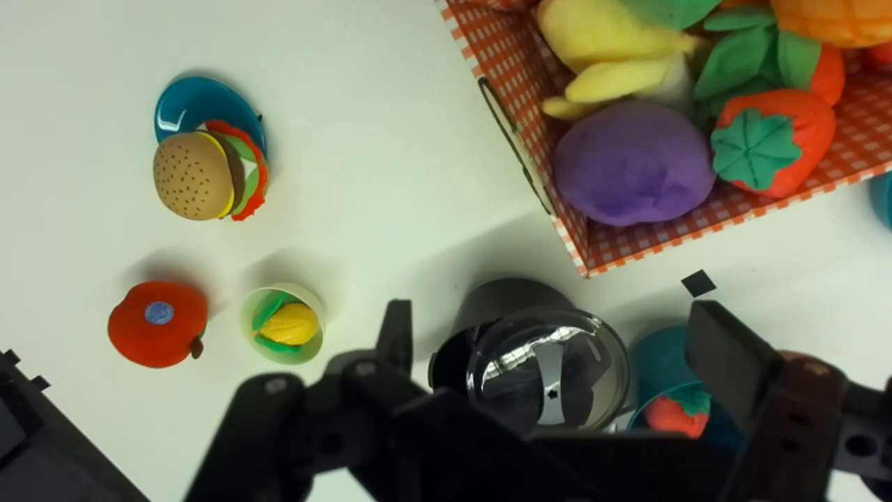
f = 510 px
The apple at 159,328 is approximately 68 millimeters in width.
The distance between the lens and the lid at 550,370 is 338 millimeters.
Out of the apple at 159,328 and the burger at 196,177, the one further from the camera is the apple.
The distance of the apple at 159,328 from the toy strawberry at 675,417 is about 430 millimeters.
The distance between the lens and the toy strawberry at 675,417 is 391 millimeters.
